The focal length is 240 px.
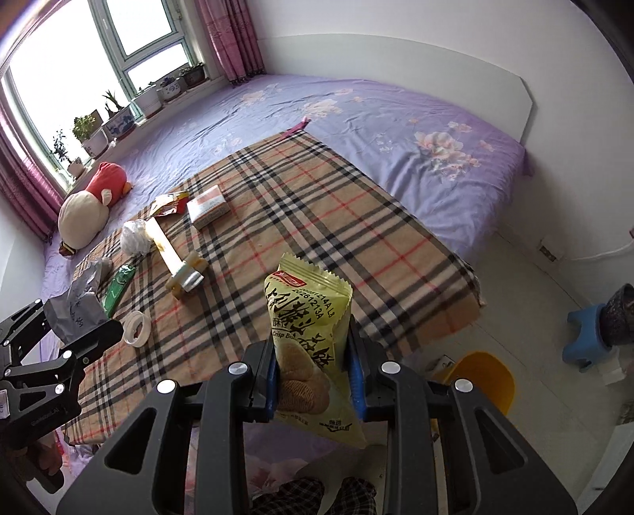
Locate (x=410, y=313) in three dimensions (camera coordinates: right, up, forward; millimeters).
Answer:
(69, -38, 167)

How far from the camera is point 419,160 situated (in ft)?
2.143

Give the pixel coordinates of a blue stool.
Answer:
[587,336]

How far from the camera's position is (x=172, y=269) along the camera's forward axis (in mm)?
230

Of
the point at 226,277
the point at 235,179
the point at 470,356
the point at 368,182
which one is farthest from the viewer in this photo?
the point at 470,356

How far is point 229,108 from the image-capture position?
120.8cm

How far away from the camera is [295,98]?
1089mm

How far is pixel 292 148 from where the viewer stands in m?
0.346

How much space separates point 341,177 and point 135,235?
0.274 meters

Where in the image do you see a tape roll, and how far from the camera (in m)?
(137, 328), 0.210 m

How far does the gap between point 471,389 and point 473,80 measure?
109.6 cm

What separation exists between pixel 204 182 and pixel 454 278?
1.220 feet

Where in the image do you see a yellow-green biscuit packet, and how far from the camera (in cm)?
(309,325), 9.4 cm

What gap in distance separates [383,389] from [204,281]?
0.207 m

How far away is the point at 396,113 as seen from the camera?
819mm

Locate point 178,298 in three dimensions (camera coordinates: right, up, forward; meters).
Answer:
(-0.135, -0.036, 0.211)

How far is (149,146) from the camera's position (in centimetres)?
116.9

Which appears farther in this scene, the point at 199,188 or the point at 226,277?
the point at 199,188

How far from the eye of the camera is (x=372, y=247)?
0.682 feet

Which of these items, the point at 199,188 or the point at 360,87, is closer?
the point at 199,188

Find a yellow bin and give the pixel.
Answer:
(484, 380)
